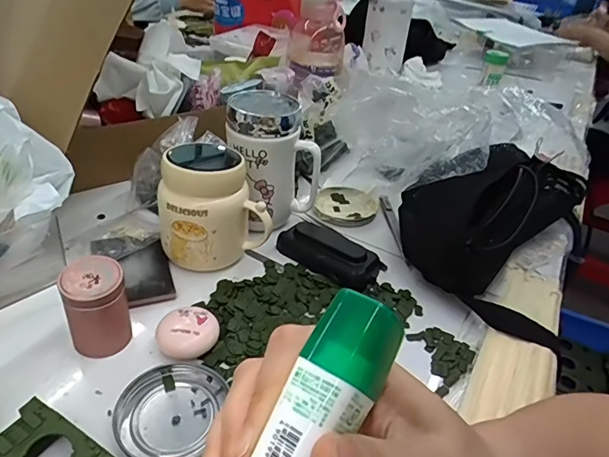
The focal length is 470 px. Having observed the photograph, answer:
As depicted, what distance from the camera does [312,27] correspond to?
85.9 centimetres

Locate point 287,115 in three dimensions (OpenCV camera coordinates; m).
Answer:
(-0.017, -0.113, 0.464)

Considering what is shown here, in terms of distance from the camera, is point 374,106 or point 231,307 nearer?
point 231,307

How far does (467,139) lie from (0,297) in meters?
0.428

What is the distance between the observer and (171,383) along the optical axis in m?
0.355

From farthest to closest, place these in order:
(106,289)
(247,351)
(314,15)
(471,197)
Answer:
1. (314,15)
2. (471,197)
3. (247,351)
4. (106,289)

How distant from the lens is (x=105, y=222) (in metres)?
0.512

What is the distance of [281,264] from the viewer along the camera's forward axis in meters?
0.485

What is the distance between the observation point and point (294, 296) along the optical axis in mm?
439

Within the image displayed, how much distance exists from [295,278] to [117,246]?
18.3 centimetres

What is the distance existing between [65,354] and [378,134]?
21.19 inches

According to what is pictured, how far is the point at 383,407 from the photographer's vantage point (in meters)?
0.183

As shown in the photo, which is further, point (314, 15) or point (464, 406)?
point (314, 15)

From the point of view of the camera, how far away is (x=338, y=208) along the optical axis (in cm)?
58.7

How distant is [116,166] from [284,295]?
368 mm

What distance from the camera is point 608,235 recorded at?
2013 millimetres

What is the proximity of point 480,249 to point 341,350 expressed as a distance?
12.53 inches

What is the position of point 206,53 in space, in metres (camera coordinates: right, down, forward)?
(-0.176, -0.316, 0.839)

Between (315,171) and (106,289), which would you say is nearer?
(106,289)

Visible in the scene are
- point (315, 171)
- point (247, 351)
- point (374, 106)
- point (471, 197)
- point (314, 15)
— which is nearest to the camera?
point (247, 351)

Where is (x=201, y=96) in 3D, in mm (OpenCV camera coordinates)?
(-135, -173, 611)

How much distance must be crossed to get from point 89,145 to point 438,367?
0.542 metres

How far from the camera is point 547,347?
1.380 feet
